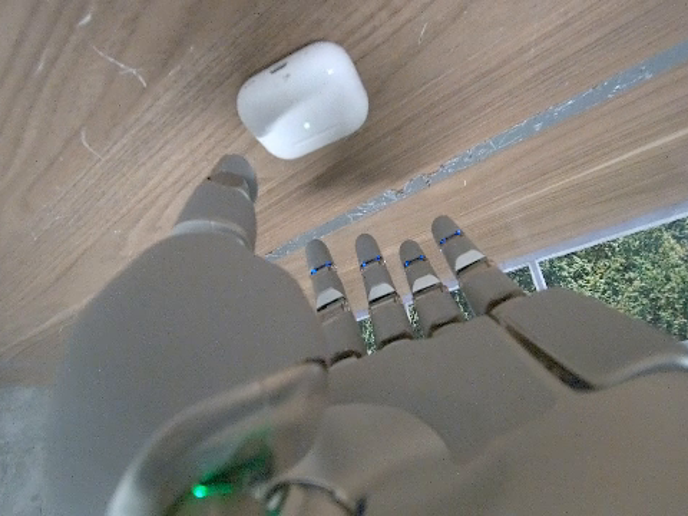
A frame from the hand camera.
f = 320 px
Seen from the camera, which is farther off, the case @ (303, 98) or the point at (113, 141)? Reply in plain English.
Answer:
When the case @ (303, 98) and the point at (113, 141) are compared by camera distance, the farther is the point at (113, 141).
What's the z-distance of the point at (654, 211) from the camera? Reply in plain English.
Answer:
From the viewpoint of this photo, the point at (654, 211) is 35.7 centimetres away.
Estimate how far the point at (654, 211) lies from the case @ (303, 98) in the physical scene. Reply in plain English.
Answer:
As the crow flies, the case @ (303, 98) to the point at (654, 211) is 43.9 centimetres.
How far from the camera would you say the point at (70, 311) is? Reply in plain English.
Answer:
The camera sees the point at (70, 311) at a depth of 35.8 centimetres.
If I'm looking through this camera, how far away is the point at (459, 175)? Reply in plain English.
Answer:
Looking through the camera, the point at (459, 175) is about 24.6 centimetres away.
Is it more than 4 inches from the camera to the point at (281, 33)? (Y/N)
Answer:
Y.
